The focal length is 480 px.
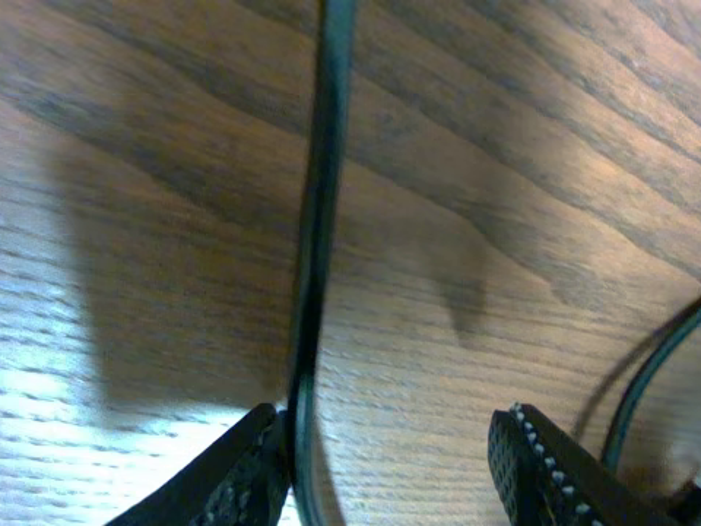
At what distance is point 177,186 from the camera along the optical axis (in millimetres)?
89

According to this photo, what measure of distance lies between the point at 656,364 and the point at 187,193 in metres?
0.136

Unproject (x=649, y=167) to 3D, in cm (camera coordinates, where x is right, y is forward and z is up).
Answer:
(7.7, 11.5, 2.5)

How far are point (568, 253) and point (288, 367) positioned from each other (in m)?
0.074

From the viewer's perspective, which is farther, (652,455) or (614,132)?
(652,455)

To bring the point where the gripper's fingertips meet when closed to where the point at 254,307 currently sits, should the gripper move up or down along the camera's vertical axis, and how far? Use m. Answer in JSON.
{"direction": "up", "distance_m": 0.025}

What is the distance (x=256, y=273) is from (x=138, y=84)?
3.9cm

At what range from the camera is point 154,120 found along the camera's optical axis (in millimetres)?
86

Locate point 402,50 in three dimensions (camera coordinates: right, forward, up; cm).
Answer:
(1.0, 9.3, 4.2)

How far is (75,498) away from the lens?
10.0 centimetres

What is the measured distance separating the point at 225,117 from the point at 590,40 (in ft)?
0.268

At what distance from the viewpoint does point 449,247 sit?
106 mm

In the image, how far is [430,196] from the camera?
0.102 metres

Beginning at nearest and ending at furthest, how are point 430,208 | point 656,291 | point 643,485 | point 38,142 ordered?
point 38,142 < point 430,208 < point 656,291 < point 643,485

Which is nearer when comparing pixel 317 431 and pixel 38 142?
pixel 38 142

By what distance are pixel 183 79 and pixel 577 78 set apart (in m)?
0.084

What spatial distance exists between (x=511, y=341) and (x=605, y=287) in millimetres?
31

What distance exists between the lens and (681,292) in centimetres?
13.0

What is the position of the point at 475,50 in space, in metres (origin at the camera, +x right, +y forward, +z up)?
(0.026, 0.096, 0.044)

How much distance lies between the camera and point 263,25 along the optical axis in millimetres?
86

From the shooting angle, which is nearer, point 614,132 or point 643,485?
point 614,132

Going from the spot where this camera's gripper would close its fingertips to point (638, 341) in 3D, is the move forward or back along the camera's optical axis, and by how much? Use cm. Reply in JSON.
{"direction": "forward", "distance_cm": 3.5}

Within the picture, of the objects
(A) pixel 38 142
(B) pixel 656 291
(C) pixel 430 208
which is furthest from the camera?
(B) pixel 656 291

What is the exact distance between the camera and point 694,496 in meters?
0.155

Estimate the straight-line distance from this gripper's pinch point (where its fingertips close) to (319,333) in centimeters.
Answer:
2.6

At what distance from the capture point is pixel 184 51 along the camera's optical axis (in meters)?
0.084

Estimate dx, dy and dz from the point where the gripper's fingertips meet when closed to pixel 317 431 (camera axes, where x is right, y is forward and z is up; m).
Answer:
(-0.016, 0.015, -0.005)
